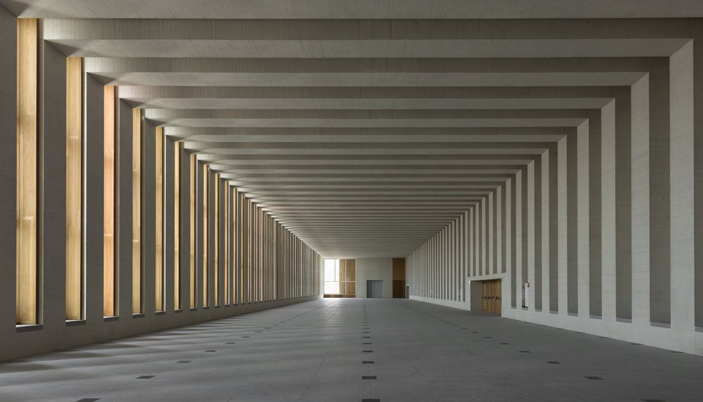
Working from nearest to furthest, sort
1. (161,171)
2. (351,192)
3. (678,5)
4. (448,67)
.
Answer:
(678,5) < (448,67) < (161,171) < (351,192)

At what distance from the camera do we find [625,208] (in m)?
14.6

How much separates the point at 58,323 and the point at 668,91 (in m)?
12.4

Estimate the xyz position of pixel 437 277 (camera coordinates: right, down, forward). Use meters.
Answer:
(6.41, 5.65, 48.81)

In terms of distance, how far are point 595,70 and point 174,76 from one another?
332 inches

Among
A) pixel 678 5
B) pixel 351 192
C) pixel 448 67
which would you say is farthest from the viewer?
pixel 351 192

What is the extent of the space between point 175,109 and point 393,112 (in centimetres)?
541

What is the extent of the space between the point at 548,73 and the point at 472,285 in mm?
21281

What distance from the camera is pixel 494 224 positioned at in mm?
28395

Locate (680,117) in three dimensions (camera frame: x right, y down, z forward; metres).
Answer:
(5.82, -1.48, 11.70)

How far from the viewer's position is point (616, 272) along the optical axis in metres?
14.6

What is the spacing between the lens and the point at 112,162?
14859mm

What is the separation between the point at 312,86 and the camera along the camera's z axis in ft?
46.4

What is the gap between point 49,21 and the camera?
11.2 meters

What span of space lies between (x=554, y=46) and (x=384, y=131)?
6.75m

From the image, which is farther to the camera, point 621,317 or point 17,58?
point 621,317

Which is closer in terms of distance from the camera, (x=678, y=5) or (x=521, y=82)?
(x=678, y=5)

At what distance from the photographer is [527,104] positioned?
15.2 meters

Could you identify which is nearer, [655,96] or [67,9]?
[67,9]

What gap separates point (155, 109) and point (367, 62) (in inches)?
240

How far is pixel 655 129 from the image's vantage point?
1312 centimetres

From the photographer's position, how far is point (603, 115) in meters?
15.7

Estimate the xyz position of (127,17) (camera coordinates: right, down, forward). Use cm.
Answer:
(-363, -297, 1063)
